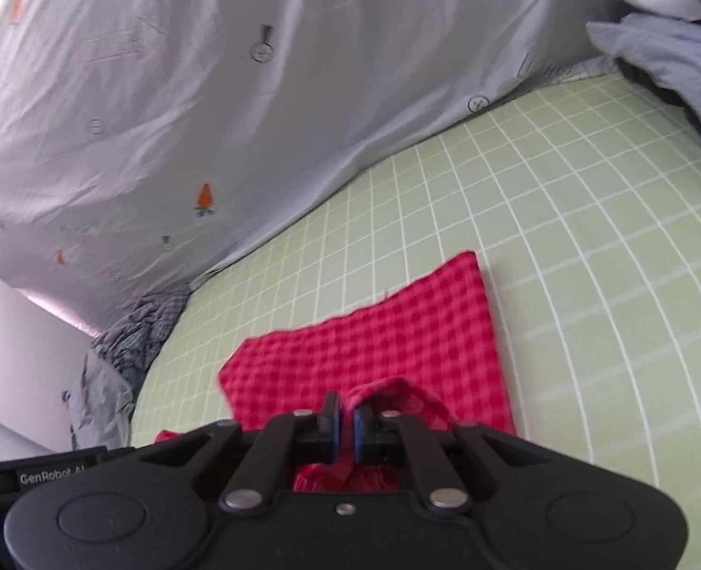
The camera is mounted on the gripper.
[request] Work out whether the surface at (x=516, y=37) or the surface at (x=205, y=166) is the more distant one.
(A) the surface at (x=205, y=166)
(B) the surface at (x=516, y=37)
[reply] (A)
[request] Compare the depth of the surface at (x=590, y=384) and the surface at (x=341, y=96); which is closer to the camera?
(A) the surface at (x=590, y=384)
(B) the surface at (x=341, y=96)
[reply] (A)
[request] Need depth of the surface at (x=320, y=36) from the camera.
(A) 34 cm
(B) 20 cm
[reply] (A)
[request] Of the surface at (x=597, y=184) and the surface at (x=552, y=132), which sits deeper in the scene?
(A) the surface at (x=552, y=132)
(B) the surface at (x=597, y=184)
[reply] (A)
